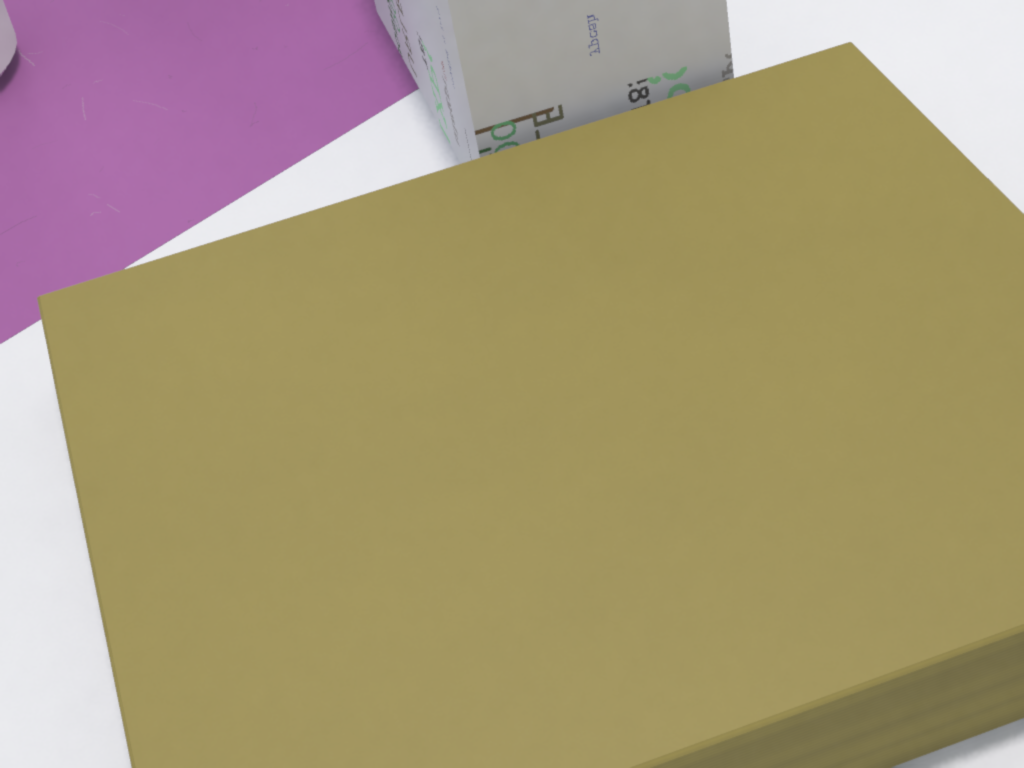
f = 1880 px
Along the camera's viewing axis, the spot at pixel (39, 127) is 0.544 m out.
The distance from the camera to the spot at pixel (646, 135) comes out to 0.445 m.
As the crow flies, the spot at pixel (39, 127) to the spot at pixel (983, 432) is 0.308 m.
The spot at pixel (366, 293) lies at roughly 0.415 m from the camera.
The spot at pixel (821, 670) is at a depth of 0.313 m.
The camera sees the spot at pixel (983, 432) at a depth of 0.350 m.
